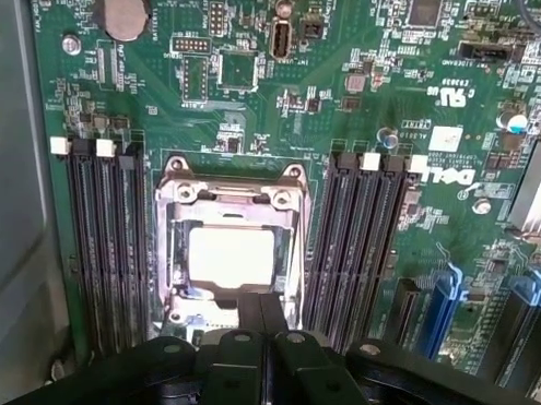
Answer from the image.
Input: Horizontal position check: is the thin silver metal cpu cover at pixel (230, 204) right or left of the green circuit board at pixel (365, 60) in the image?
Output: left
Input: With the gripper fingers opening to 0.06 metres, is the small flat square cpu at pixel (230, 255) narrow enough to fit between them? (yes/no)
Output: yes
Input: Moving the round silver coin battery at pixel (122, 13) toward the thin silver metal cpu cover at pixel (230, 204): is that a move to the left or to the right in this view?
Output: right
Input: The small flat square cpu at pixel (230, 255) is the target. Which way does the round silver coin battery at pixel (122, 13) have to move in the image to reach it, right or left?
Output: right
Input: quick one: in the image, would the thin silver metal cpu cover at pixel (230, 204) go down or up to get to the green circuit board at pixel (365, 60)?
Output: up
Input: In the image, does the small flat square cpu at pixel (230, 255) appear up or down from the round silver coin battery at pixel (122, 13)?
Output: down
